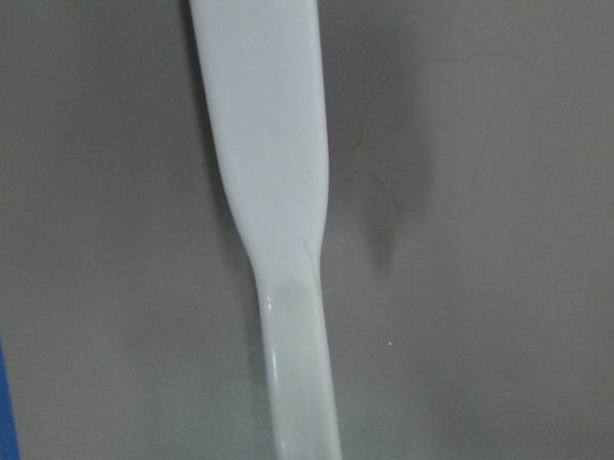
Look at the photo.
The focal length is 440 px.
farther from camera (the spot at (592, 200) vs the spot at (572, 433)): spot at (572, 433)
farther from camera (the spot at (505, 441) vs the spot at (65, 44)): spot at (505, 441)
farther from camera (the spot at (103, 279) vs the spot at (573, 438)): spot at (573, 438)
